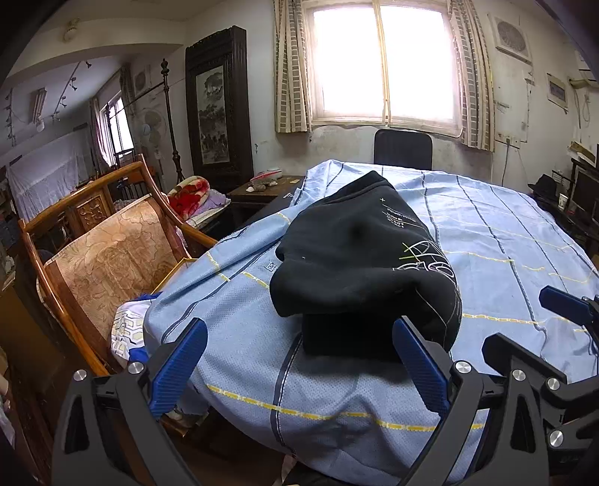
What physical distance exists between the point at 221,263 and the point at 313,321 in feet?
0.664

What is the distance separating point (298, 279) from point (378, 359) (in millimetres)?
119

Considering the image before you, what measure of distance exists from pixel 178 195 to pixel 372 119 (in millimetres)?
1489

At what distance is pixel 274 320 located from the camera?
264 mm

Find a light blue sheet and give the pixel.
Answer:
(505, 239)

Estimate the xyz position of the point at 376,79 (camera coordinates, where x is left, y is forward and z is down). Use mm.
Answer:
(-542, 1246, -1257)

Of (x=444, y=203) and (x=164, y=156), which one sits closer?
(x=444, y=203)

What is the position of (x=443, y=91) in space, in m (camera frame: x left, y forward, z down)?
(-1.014, 1.088, -1.150)

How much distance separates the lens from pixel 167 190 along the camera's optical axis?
239.3cm

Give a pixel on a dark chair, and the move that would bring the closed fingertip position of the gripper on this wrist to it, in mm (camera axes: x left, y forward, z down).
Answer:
(403, 148), offset (-736, 1279, -785)

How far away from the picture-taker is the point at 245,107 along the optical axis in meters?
1.635

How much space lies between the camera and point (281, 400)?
18.9cm

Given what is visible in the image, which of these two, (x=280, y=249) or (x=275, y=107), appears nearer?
(x=280, y=249)

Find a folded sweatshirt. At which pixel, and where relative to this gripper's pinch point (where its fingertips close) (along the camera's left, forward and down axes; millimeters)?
(359, 261), offset (-60, 98, -26)

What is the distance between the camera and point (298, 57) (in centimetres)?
119.3

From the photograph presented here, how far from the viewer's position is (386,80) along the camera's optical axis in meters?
1.204

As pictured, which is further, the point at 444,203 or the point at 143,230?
the point at 143,230

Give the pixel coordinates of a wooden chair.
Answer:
(101,243)

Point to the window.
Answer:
[386,63]

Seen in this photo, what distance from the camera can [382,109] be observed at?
136.2 cm

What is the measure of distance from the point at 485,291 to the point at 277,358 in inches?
12.47

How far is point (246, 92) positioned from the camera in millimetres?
1579
